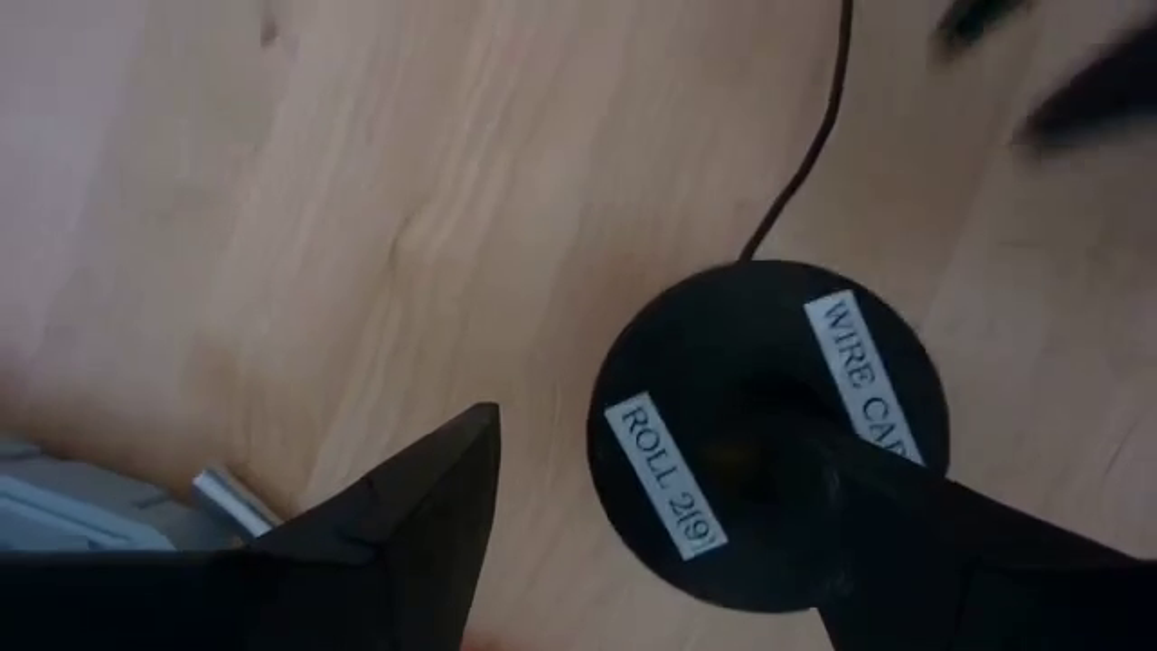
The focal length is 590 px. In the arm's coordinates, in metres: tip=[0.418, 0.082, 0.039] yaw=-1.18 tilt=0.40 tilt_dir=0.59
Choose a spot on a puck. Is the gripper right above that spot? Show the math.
Puck: at (769, 434)
Spot straight below the gripper: (636, 427)
Offset right in the picture ≈ 0.024 m
Offset up in the picture ≈ 0.000 m
Picture right, in the arm's axes = (cos(yaw), sin(yaw)) = (cos(-1.18), sin(-1.18)) = (0.381, -0.925)
Picture up, in the arm's axes = (-sin(yaw), cos(yaw)) = (0.925, 0.381)
Move = offset right × picture right + offset up × picture up = 0.024 × (0.381, -0.925) + 0.000 × (0.925, 0.381) = (0.009, -0.022) m
Target = tip + move = (0.418, 0.082) + (0.009, -0.022) = (0.427, 0.060) m
Length of the move = √(0.009² + (-0.022)²) = 0.024 m
Lined up (within 0.02 m)? 0.024 ≥ 0.02, so no
